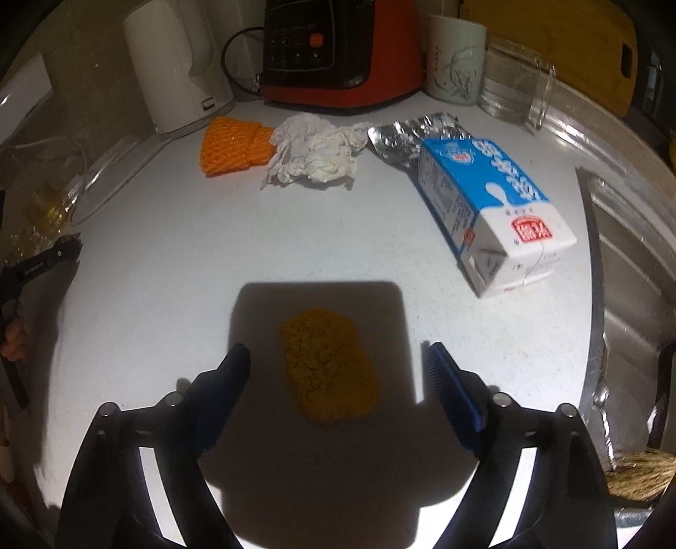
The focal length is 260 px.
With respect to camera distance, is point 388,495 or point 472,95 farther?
point 472,95

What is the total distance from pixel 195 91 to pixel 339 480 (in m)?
0.44

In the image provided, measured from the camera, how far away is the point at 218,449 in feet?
0.33

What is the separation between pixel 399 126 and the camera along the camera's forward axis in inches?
8.19

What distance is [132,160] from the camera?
12.04 inches

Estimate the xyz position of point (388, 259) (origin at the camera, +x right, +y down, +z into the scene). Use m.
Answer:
(0.030, -0.011, 0.152)

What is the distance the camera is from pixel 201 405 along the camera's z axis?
69 millimetres

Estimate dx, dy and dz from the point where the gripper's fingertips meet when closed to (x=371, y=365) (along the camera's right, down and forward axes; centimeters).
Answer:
(1.4, 0.2, -2.0)

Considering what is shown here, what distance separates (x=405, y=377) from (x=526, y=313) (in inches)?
3.35

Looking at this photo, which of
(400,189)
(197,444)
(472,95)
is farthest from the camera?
(472,95)

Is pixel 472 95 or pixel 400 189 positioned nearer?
pixel 400 189

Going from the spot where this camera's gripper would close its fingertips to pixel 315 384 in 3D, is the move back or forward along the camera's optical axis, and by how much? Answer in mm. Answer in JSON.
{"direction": "back", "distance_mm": 20}

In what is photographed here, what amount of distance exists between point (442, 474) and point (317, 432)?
63 mm

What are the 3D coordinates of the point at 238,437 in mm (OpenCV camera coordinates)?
(-49, 78, 103)

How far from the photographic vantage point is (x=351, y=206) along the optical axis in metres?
0.18

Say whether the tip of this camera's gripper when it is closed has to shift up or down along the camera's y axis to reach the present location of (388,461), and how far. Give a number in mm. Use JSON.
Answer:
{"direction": "down", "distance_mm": 46}

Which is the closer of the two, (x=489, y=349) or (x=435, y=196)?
(x=489, y=349)

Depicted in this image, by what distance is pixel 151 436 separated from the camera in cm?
4.9

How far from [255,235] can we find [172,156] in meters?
0.24

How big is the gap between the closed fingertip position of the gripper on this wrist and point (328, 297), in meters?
0.03

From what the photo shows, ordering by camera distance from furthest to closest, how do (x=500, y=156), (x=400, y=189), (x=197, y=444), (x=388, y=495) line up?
(x=400, y=189), (x=500, y=156), (x=388, y=495), (x=197, y=444)

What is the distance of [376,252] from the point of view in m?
0.16

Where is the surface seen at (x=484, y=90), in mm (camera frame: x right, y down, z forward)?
(214, -273, 259)

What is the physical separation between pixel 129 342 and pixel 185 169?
0.20m

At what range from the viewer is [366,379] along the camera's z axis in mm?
106

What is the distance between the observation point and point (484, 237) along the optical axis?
0.372 ft

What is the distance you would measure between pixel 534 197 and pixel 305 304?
0.15 metres
